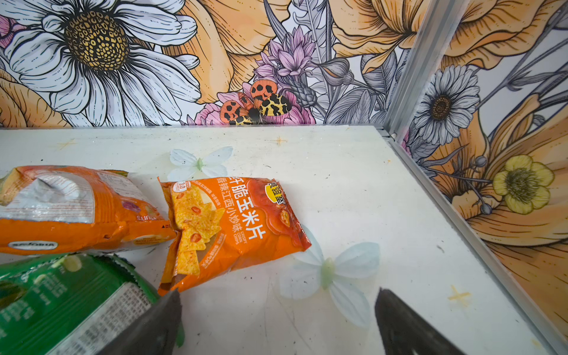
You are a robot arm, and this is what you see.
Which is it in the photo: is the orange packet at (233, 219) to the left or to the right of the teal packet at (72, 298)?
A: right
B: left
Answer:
A
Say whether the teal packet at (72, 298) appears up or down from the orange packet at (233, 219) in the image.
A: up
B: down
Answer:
B
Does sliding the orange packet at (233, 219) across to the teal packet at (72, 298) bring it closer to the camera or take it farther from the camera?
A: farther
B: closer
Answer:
B
